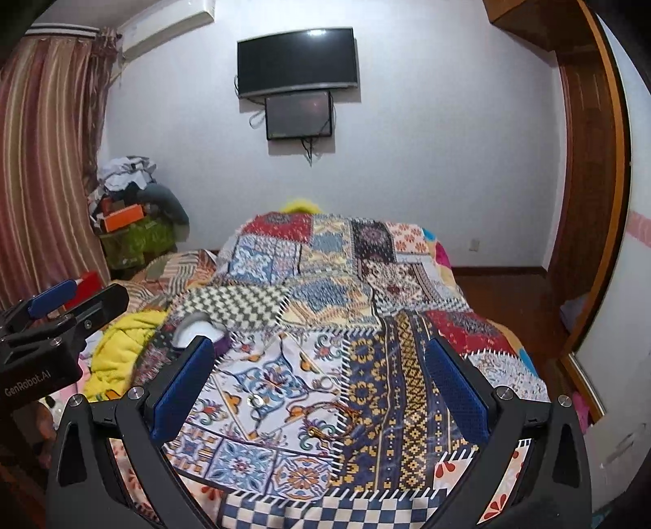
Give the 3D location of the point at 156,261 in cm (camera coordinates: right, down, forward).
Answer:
(-84.9, -4.1, 113.2)

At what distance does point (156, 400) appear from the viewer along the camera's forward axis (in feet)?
0.203

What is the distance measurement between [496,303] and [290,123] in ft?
5.737

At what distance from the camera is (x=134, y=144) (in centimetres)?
142.5

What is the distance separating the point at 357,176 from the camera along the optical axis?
4.863ft

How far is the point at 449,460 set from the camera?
0.164 m

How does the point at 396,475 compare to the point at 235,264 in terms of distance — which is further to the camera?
the point at 235,264

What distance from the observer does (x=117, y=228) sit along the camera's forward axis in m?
1.200

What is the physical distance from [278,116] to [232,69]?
529 mm

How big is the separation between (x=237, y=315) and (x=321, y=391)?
0.221 m

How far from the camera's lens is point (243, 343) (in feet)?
1.343

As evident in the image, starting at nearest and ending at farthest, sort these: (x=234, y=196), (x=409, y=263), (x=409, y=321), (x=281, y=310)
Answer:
(x=409, y=321) → (x=281, y=310) → (x=409, y=263) → (x=234, y=196)

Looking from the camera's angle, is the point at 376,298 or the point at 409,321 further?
the point at 376,298

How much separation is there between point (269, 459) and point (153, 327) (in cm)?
47.4

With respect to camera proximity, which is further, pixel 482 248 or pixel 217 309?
pixel 482 248

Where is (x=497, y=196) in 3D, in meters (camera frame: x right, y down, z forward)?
(1.288, -0.522, 1.411)

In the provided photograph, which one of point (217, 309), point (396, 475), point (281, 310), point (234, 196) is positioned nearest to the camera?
point (396, 475)

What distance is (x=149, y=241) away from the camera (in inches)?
55.67

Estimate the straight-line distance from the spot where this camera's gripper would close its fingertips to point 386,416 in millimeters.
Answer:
185

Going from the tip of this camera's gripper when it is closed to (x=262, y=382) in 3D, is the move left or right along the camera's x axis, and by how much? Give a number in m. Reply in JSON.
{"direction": "left", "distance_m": 0.079}

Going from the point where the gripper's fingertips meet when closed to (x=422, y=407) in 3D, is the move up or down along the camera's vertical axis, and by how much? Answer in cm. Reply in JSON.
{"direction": "down", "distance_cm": 11.0}

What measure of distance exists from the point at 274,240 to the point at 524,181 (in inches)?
72.35

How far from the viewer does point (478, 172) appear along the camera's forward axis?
136.2cm

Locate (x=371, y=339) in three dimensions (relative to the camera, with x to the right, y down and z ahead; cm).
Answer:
(8.5, 11.0, 37.8)

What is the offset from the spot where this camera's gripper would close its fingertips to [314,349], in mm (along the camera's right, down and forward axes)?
(-6, 87, 246)

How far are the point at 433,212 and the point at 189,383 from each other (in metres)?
1.725

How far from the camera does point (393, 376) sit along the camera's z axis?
312 millimetres
